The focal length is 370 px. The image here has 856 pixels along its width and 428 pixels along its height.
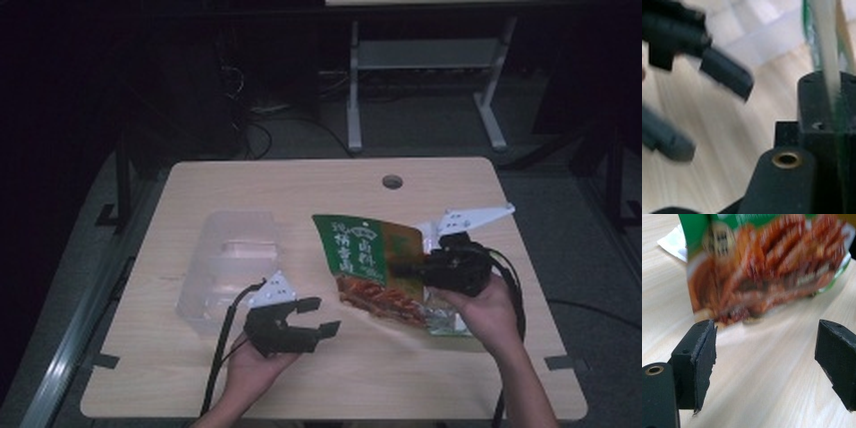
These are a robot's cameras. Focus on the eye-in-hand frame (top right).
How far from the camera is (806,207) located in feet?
0.193

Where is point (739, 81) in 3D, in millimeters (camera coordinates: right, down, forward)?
(-6, -17, 242)

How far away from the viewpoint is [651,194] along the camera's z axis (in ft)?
1.065

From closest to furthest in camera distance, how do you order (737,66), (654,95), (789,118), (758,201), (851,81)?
(758,201) → (851,81) → (737,66) → (789,118) → (654,95)

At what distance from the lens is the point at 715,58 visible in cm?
24.2

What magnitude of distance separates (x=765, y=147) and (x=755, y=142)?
0.011 meters

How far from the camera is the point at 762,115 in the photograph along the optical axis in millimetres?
334

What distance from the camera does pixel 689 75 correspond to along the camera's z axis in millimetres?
399

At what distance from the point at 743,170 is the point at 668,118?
0.106m

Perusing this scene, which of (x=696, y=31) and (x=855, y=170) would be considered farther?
(x=696, y=31)

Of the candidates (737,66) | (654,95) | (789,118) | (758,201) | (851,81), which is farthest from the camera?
(654,95)

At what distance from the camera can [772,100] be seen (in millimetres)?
341

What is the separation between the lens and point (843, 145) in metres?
0.075

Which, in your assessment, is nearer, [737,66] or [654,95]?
[737,66]

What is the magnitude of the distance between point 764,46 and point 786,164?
0.932 ft

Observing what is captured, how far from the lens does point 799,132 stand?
0.260 feet

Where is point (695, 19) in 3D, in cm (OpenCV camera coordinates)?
(-3.7, -6.1, 25.4)

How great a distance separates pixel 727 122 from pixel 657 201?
87mm

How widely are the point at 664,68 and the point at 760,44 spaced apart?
3.95 inches

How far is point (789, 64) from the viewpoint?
36.0cm

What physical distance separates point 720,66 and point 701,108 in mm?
127

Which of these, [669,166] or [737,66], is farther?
[669,166]

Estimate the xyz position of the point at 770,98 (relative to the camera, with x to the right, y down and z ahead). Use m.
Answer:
(0.021, -0.008, 0.343)
